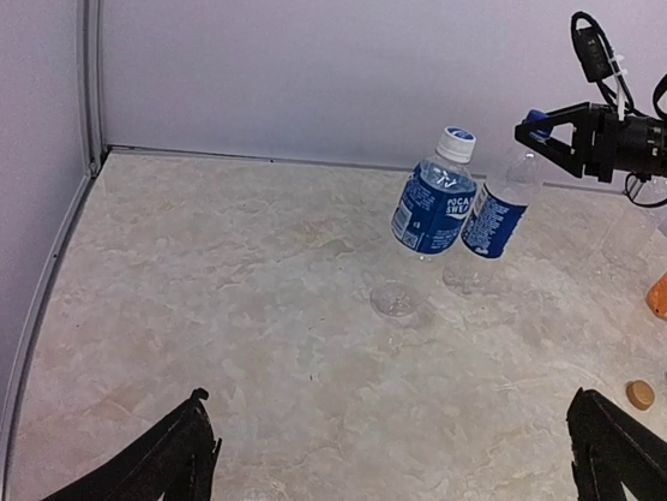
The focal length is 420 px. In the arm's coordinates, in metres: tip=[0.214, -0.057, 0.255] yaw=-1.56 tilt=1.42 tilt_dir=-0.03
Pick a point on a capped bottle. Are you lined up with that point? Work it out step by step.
Capped bottle: at (438, 184)
Where the gripper would land if it went straight down: below the picture
Gap right in the picture ≈ 0.070 m
Gap up in the picture ≈ 0.266 m
Picture right, in the arm's axes = (cos(yaw), sin(yaw)) = (cos(-1.56), sin(-1.56)) = (0.011, -1.000)
Picture up, in the arm's axes = (-sin(yaw), cos(yaw)) = (1.000, 0.011)
Move = gap right * picture right + gap up * picture up = 0.070 * (0.011, -1.000) + 0.266 * (1.000, 0.011) = (0.267, -0.067) m
Target = tip + move = (0.214, -0.057) + (0.267, -0.067) = (0.481, -0.124) m
Distance to move = sqrt(0.267^2 + (-0.067)^2) = 0.275 m
Lined up (within 0.02 m)? 0.275 >= 0.02, so no
